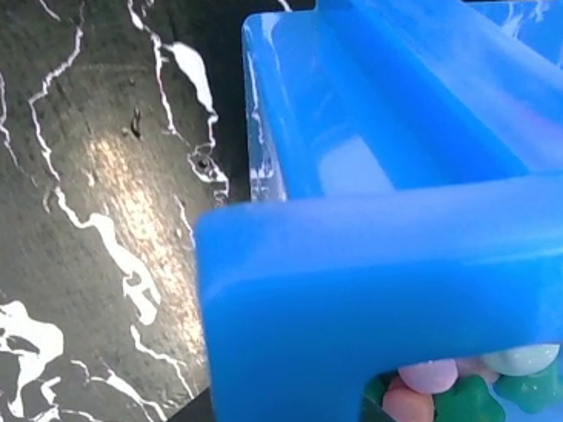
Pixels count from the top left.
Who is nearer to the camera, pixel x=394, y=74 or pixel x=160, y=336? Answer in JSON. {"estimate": "pixel x=394, y=74"}
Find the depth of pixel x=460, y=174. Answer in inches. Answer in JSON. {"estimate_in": 3.1}
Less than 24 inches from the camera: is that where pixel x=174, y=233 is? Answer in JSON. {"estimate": true}
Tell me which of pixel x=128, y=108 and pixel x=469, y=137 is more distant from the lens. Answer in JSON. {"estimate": "pixel x=128, y=108"}
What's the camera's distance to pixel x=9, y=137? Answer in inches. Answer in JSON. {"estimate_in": 9.0}
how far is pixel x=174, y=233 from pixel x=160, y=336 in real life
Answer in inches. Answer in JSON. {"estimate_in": 1.9}
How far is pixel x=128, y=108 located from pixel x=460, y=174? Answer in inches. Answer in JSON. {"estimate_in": 7.0}
